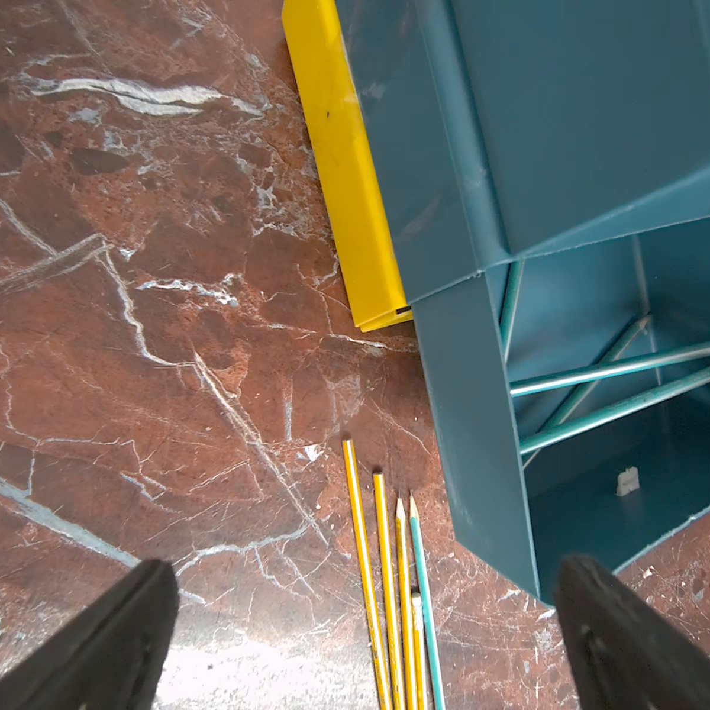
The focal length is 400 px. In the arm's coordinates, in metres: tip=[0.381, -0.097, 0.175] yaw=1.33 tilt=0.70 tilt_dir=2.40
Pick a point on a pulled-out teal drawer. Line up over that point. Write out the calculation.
Pulled-out teal drawer: pixel (468, 444)
Spot straight below the gripper: (264, 475)
Gap right in the picture ~ 0.076 m
Gap up in the picture ~ 0.023 m
Picture right, in the arm's axes = (cos(yaw), sin(yaw)) = (cos(1.33), sin(1.33)) = (0.238, 0.971)
Picture up, in the arm's axes = (-sin(yaw), cos(yaw)) = (-0.971, 0.238)
Move = gap right * picture right + gap up * picture up = 0.076 * (0.238, 0.971) + 0.023 * (-0.971, 0.238) = (-0.004, 0.079) m
New position = tip + move = (0.381, -0.097) + (-0.004, 0.079) = (0.377, -0.018) m
Distance to move = sqrt((-0.004)**2 + 0.079**2) = 0.079 m
Lined up before moving (within 0.02 m)? 0.079 >= 0.02, so no
